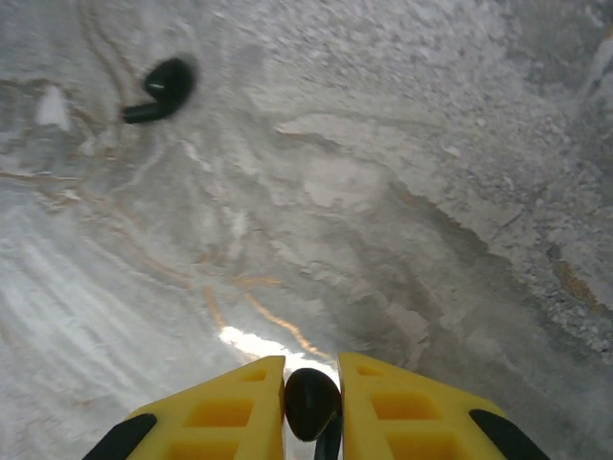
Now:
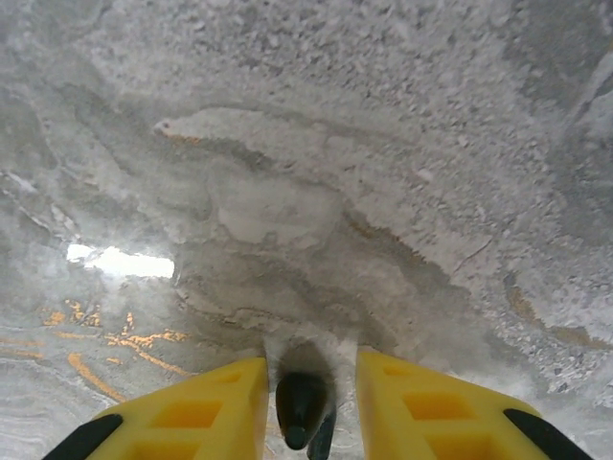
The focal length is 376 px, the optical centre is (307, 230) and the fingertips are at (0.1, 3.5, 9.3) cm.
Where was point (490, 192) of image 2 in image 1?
[514, 163]
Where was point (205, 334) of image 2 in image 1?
[287, 282]
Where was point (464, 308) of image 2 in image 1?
[507, 280]
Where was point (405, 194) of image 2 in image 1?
[437, 167]
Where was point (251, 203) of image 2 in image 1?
[325, 176]
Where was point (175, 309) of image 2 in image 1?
[270, 257]
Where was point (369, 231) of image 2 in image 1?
[410, 198]
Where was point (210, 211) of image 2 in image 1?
[299, 182]
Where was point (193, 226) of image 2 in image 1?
[288, 193]
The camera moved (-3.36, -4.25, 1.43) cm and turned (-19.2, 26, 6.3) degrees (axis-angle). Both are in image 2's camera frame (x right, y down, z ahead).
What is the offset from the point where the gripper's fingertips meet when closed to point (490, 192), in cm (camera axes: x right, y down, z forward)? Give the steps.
Same point in image 1: (514, 163)
Lens distortion: small
With the camera's turn undone = (514, 163) rotated by (19.2, -26, -6.3) degrees = (322, 22)
Disparity in y = 22 - 192 = -170 px
Pixels from centre = 22 - 230 = -208 px
Depth = (focal length * move down - pixels from centre * move ahead) / disparity = (376 * (-4.25) - (-208) * 1.43) / (-170) = (-1598 - (-297.44)) / (-170) = -1300.56 / (-170) = 7.7 cm
Right of the camera = (x - centre x) * depth / focal length = (490 - 307) * 7.7 / 376 = 3.7 cm
Down from the camera = (y - centre y) * depth / focal length = (192 - 230) * 7.7 / 376 = -0.8 cm
From the fingertips = (right, down, depth) - fingertips = (3.7, -0.8, 7.7) - (0.1, 3.5, 9.3) = (3.6, -4.3, -1.6) cm
Between the fingers? no
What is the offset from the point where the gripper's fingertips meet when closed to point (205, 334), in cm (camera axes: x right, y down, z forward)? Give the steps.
Same point in image 1: (287, 282)
Lens distortion: small
With the camera's turn undone = (287, 282) rotated by (19.2, -26, -6.3) degrees = (95, 164)
Disparity in y = 164 - 334 = -170 px
Pixels from centre = 164 - 230 = -66 px
Depth = (focal length * move down - pixels from centre * move ahead) / disparity = (376 * (-4.25) - (-66) * 1.43) / (-170) = (-1598 - (-94.38)) / (-170) = -1503.62 / (-170) = 8.8 cm
Right of the camera = (x - centre x) * depth / focal length = (205 - 307) * 8.8 / 376 = -2.4 cm
Down from the camera = (y - centre y) * depth / focal length = (334 - 230) * 8.8 / 376 = 2.4 cm
From the fingertips = (right, down, depth) - fingertips = (-2.4, 2.4, 8.8) - (0.1, 3.5, 9.3) = (-2.5, -1.1, -0.5) cm
Between the fingers? maybe
